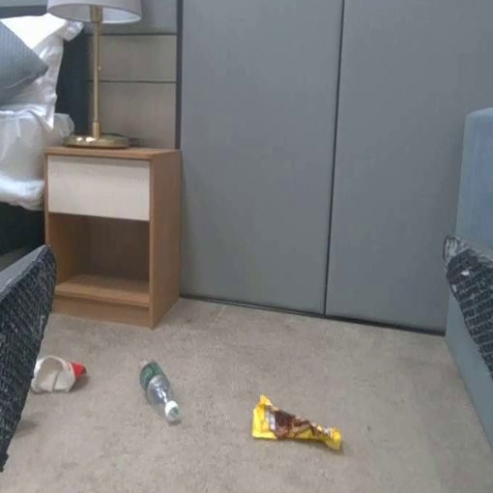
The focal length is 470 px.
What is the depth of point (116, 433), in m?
1.010
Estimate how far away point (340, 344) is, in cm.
142.1
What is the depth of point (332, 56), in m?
1.521
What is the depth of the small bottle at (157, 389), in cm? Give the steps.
Physical span ≈ 14.3 cm
Edge pixels: (145, 365), (174, 423)
Span in the image = √((174 - 145)² + (423 - 365)²) = 65 px
Distance from the camera = focal length × physical span / span in the image = 470 × 14.3 / 65 = 103.4 cm
